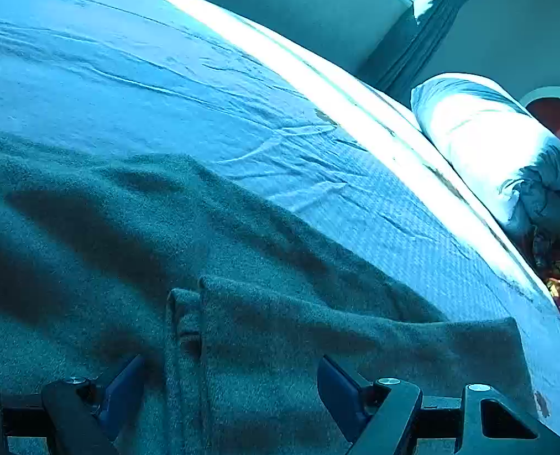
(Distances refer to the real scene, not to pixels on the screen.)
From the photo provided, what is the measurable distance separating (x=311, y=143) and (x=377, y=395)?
0.397 m

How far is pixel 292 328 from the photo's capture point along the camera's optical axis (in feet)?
0.586

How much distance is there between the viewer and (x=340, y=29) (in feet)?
5.260

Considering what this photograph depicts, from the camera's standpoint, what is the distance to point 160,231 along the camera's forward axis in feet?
0.624

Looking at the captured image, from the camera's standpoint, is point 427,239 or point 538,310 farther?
point 538,310

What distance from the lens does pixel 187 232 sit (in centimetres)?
20.3

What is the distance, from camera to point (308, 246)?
0.258 metres

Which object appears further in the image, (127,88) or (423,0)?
(423,0)

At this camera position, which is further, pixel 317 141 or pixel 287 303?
pixel 317 141

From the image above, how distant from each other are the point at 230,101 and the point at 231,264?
269 millimetres

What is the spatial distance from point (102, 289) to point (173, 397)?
52mm

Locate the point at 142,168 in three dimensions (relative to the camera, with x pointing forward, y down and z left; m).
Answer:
(0.219, -0.034, 0.075)

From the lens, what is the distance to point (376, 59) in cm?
170.6

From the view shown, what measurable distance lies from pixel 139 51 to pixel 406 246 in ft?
1.160

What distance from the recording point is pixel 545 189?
807 millimetres

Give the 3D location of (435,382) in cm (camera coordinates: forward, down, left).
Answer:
(21.3, 8.5, -9.0)

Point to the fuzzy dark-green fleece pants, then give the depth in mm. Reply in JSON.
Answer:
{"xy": [24, 235], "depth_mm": 141}

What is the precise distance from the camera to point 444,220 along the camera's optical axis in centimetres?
55.7
